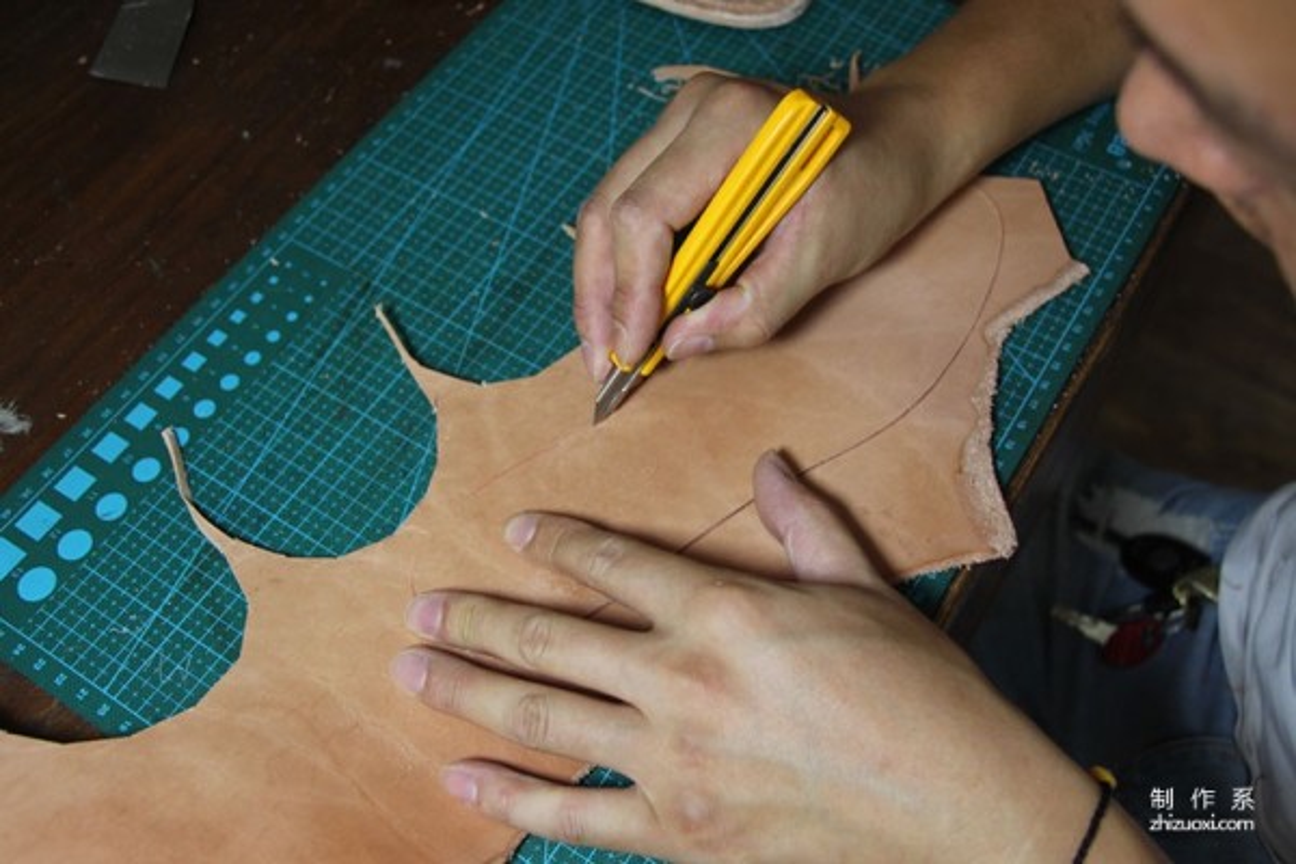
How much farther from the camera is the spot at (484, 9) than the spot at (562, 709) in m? 0.217 meters
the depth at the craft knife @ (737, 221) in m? 0.602 meters
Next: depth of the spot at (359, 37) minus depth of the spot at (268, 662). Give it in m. 0.158 meters
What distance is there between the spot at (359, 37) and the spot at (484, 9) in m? 0.057 meters
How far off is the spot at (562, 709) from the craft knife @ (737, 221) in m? 0.173 meters
